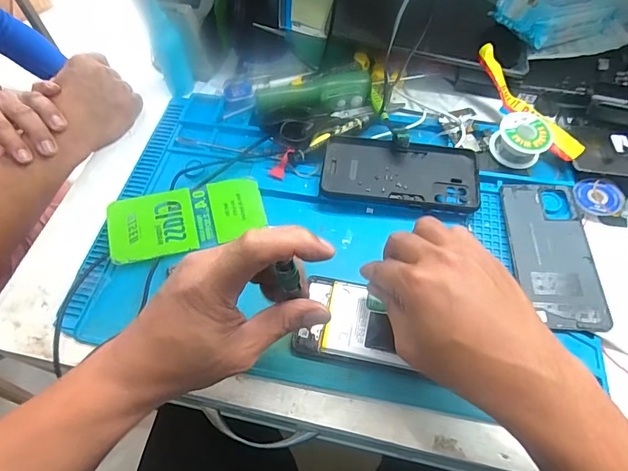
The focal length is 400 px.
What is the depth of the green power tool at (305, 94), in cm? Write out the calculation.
Edges: (254, 106), (370, 85)
Actual span parallel to the image plane ≈ 13.7 cm
Span in the image = √((370 − 254)² + (106 − 85)²) = 118 px
Distance = focal length × actual span ÷ span in the image = 400 × 13.7 ÷ 118 = 46.4 cm
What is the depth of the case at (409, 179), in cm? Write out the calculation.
Edges: (322, 164), (479, 182)
Actual span parallel to the image plane ≈ 16.8 cm
Span in the image = √((479 − 322)² + (182 − 164)²) = 158 px
Distance = focal length × actual span ÷ span in the image = 400 × 16.8 ÷ 158 = 42.5 cm
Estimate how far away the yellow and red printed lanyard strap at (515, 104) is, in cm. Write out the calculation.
Edges: (478, 51), (576, 159)
Actual span parallel to the image plane ≈ 16.2 cm
Span in the image = √((576 − 478)² + (159 − 51)²) = 146 px
Distance = focal length × actual span ÷ span in the image = 400 × 16.2 ÷ 146 = 44.4 cm
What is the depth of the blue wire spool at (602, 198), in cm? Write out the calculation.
Edges: (574, 197), (625, 197)
Actual span parallel to the image plane ≈ 5.3 cm
Span in the image = 625 − 574 = 51 px
Distance = focal length × actual span ÷ span in the image = 400 × 5.3 ÷ 51 = 41.6 cm
